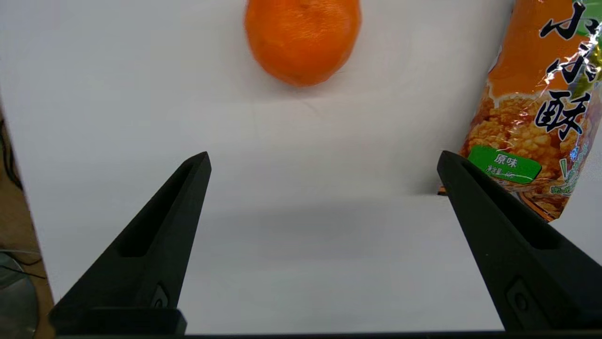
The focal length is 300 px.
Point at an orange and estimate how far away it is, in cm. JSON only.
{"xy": [302, 40], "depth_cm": 16.6}
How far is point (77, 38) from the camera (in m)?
0.23
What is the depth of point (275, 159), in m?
0.25
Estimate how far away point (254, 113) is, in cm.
24.3
